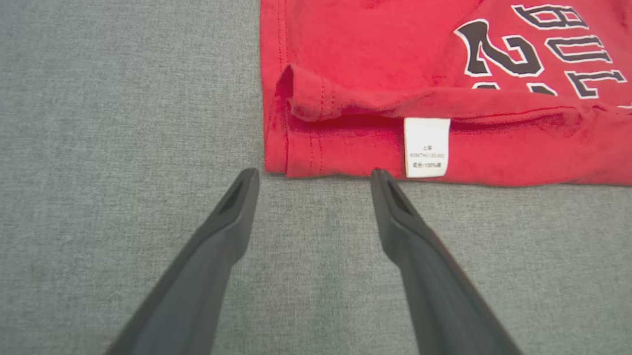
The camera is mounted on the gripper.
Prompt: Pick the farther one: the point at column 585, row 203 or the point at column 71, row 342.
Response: It's the point at column 585, row 203.

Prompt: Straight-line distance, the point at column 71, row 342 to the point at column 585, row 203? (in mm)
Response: It comes to 282 mm.

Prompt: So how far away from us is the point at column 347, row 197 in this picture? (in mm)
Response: 148 mm.

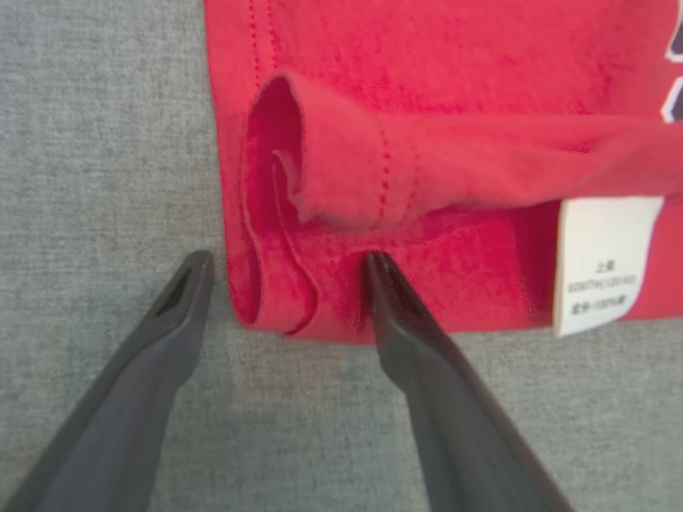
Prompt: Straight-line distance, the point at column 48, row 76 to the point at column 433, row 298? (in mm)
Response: It comes to 104 mm.

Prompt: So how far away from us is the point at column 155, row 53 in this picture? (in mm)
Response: 87 mm.

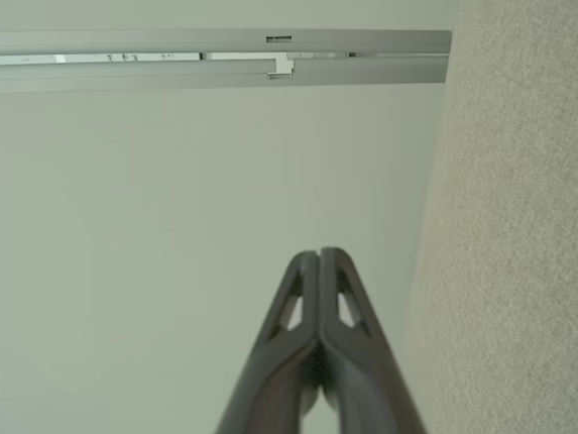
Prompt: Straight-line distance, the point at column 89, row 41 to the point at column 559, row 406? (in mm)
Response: It comes to 599 mm.

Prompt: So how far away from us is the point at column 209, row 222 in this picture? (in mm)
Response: 716 mm.

